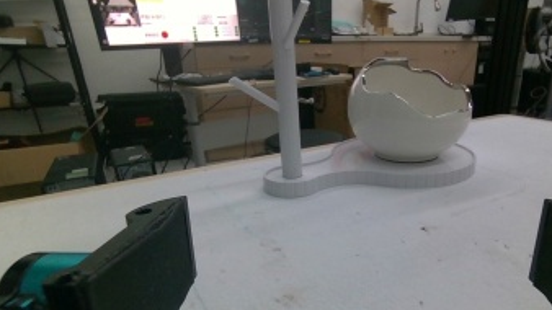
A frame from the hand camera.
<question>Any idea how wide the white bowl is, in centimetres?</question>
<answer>12</answer>
